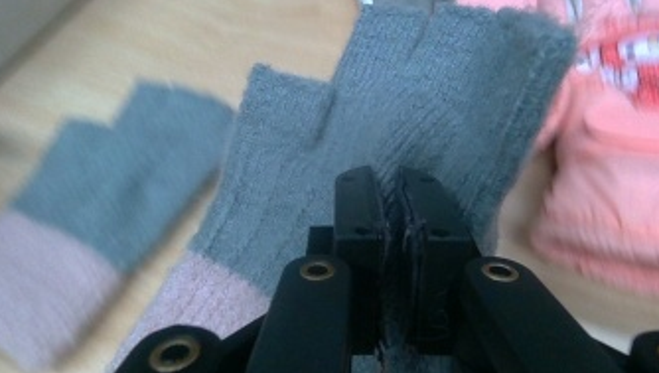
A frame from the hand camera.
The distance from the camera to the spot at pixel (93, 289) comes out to 7.6 inches.
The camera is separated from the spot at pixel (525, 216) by 7.9 inches.
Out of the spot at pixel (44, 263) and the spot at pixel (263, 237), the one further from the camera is the spot at pixel (44, 263).
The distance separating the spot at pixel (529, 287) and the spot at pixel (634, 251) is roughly 4.5 inches.
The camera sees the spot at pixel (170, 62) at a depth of 11.2 inches.
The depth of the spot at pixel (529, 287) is 2.5 inches.
